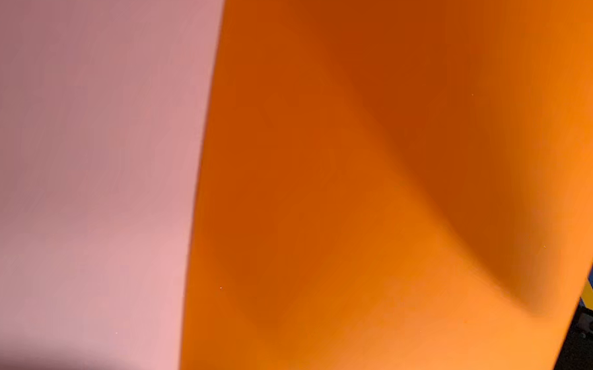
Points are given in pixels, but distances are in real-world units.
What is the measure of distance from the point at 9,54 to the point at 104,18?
13 mm

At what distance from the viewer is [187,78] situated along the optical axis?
0.280 ft

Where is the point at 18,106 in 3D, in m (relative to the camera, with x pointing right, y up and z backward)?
(-0.037, 0.010, -0.071)

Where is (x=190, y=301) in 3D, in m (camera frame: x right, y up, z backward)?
(-0.020, -0.023, -0.099)

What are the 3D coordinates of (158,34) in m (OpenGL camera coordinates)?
(-0.022, 0.023, -0.080)

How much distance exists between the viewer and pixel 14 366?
3.18 inches

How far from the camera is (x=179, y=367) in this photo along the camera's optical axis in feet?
0.339

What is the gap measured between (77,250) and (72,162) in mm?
14

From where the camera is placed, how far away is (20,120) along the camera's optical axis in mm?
71

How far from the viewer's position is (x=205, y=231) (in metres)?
0.095

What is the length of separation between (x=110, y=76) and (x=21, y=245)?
0.088 ft

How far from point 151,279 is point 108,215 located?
0.052 feet

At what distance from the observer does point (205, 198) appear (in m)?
0.094

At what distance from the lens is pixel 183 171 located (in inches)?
3.57

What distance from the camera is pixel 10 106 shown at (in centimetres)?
7.0

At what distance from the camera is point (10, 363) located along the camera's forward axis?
8.0 centimetres
